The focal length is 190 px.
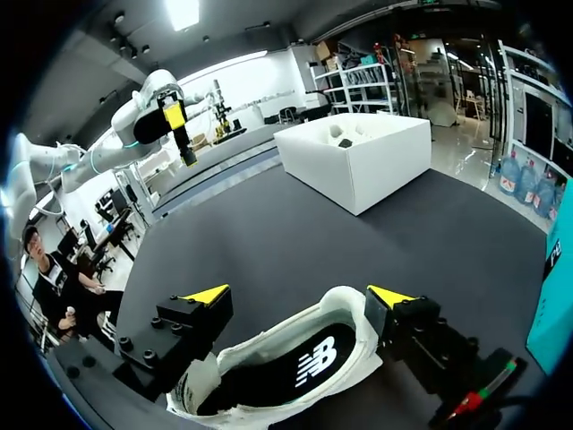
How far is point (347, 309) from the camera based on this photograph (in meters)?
0.14

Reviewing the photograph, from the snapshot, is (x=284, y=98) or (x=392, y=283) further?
(x=284, y=98)

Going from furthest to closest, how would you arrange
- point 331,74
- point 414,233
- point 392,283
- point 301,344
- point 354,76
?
1. point 331,74
2. point 354,76
3. point 414,233
4. point 392,283
5. point 301,344

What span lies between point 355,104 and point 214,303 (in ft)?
13.67

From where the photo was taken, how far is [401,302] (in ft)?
0.25

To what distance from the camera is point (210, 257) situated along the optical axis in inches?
15.34

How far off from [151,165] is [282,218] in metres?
4.56

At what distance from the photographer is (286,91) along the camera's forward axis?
3294 mm

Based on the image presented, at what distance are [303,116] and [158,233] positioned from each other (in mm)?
3045

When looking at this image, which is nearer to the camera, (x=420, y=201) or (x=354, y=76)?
(x=420, y=201)

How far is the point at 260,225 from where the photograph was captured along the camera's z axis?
435 mm

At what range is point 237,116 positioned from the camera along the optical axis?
3.27 metres

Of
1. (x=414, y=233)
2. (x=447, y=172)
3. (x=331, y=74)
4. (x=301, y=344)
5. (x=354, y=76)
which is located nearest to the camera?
(x=301, y=344)

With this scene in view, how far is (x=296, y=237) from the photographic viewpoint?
1.198 ft

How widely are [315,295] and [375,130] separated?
49.9 cm

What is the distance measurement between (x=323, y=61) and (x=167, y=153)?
4.40m

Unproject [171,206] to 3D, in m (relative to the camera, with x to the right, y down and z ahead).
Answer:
(-0.764, -0.084, 0.936)

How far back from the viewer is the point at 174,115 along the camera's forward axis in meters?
0.19

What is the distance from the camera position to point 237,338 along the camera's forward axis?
22.5cm

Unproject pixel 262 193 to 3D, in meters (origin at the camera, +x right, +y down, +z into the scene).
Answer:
(-0.110, -0.081, 0.559)

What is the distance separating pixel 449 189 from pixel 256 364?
19.48 inches

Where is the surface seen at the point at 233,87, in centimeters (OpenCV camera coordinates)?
(-156.2, -315.0, 343.2)

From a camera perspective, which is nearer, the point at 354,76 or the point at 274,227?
the point at 274,227
